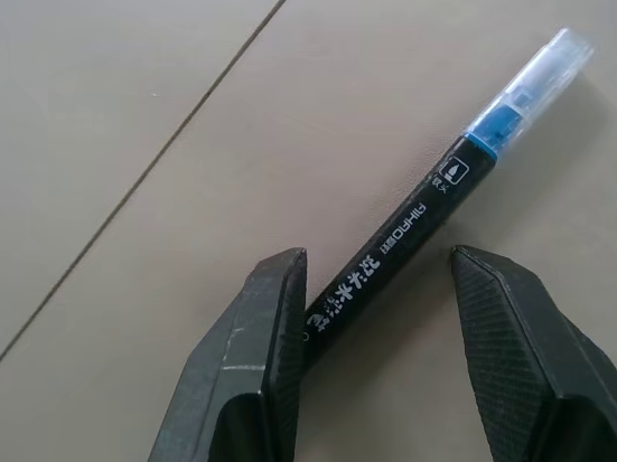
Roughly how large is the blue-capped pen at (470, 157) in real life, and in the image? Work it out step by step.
Real size ~ 8.8 cm
Edge pixels: (304, 341), (579, 38)
Size in pixels = sqrt((579 - 304)**2 + (341 - 38)**2) = 409 px
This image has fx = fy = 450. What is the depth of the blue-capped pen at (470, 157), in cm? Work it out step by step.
Depth = focal length * real size / size in pixels = 450 * 8.8 / 409 = 9.7 cm
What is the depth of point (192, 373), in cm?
6.4
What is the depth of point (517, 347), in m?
0.067
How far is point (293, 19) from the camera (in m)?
0.117
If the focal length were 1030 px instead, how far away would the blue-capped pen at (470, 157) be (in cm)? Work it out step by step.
Depth = focal length * real size / size in pixels = 1030 * 8.8 / 409 = 22.2 cm
